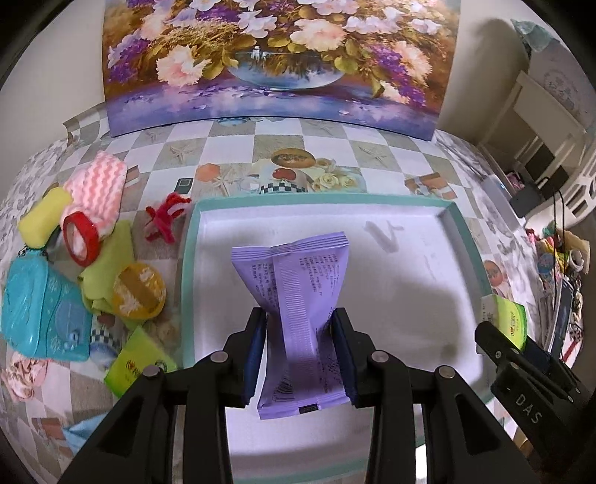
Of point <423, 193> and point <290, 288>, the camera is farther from point <423, 193>.
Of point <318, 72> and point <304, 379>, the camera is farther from point <318, 72>.
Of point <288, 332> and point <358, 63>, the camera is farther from point <358, 63>.
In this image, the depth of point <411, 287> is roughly 20.2cm.
